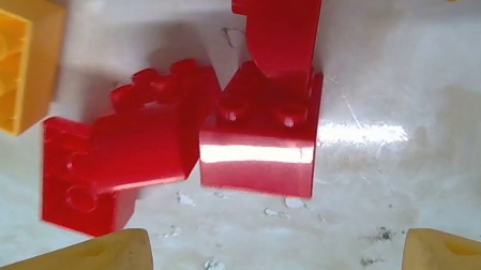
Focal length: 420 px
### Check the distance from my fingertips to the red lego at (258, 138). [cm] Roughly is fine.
Around 3 cm, I'd say.

